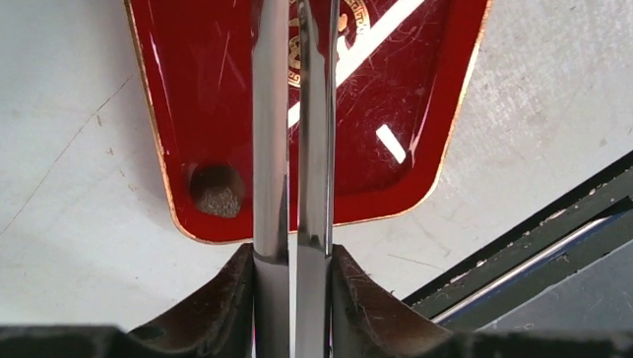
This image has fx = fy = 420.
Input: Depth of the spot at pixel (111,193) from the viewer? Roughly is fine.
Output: approx. 0.24 meters
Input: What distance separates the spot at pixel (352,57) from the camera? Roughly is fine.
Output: approx. 0.23 meters
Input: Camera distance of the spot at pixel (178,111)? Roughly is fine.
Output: approx. 0.22 meters
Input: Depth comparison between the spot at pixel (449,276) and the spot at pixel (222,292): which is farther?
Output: the spot at pixel (449,276)
